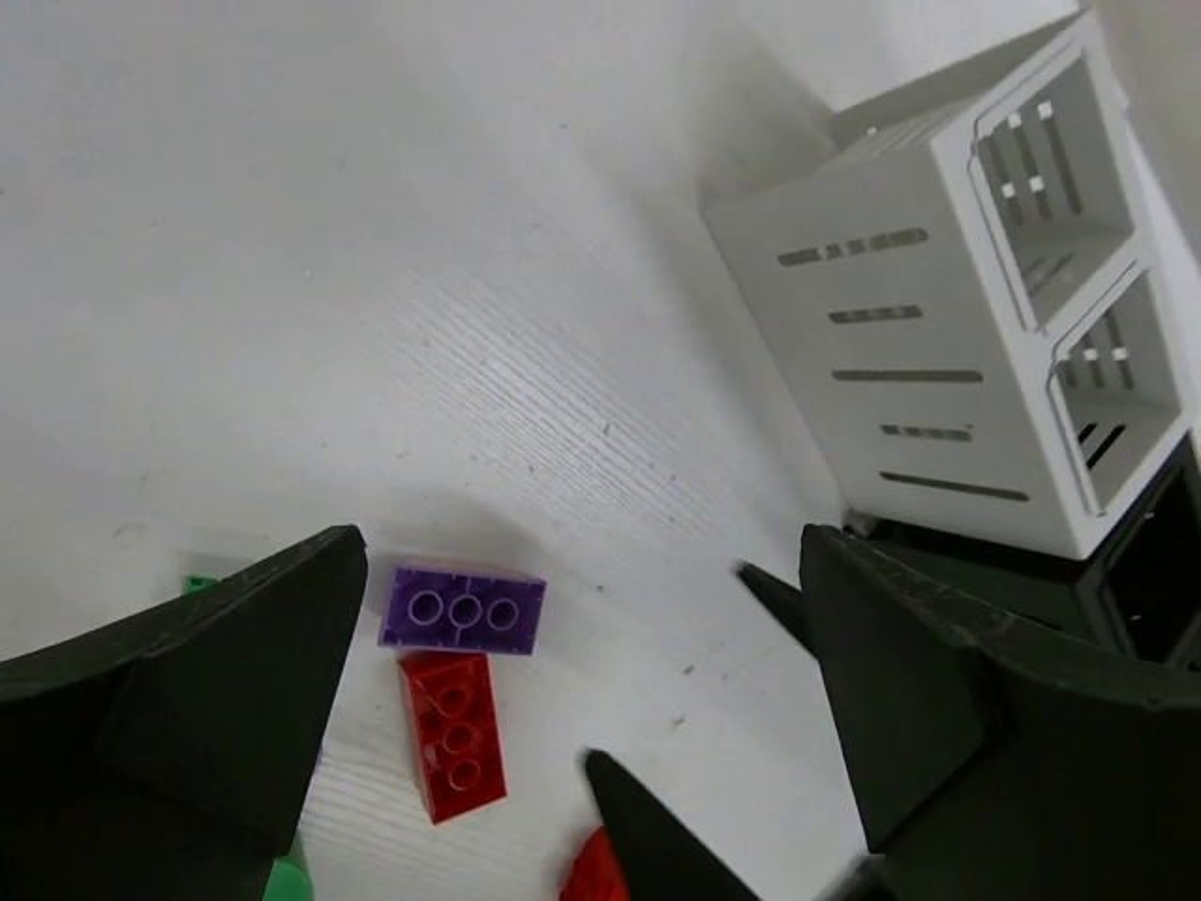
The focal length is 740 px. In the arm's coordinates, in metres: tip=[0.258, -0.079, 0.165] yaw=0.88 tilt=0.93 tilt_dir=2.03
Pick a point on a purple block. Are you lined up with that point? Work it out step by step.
Purple block: pixel (440, 609)
Going straight down, the gripper lands at: (400, 479)
Gap right in the image ≈ 0.010 m
Gap up in the image ≈ -0.049 m
Image right, in the arm's axes = (cos(yaw), sin(yaw)) = (cos(0.88), sin(0.88)) = (0.637, 0.771)
Image up, in the arm's axes = (-sin(yaw), cos(yaw)) = (-0.771, 0.637)
Move = gap right × image right + gap up × image up = 0.010 × (0.637, 0.771) + (-0.049) × (-0.771, 0.637) = (0.044, -0.024) m
New position = tip + move = (0.258, -0.079) + (0.044, -0.024) = (0.302, -0.103) m
Length of the move = √(0.044² + (-0.024)²) = 0.050 m
Lined up (within 0.02 m)? 0.050 ≥ 0.02, so no
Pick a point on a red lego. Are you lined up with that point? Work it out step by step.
Red lego: pixel (456, 733)
Going straight down, the gripper lands at: (400, 479)
Gap right in the image ≈ 0.016 m
Gap up in the image ≈ -0.103 m
Image right, in the arm's axes = (cos(yaw), sin(yaw)) = (cos(0.88), sin(0.88)) = (0.637, 0.771)
Image up, in the arm's axes = (-sin(yaw), cos(yaw)) = (-0.771, 0.637)
Move = gap right × image right + gap up × image up = 0.016 × (0.637, 0.771) + (-0.103) × (-0.771, 0.637) = (0.090, -0.053) m
New position = tip + move = (0.258, -0.079) + (0.090, -0.053) = (0.348, -0.132) m
Length of the move = √(0.090² + (-0.053)²) = 0.104 m
Lined up (within 0.02 m)? 0.104 ≥ 0.02, so no
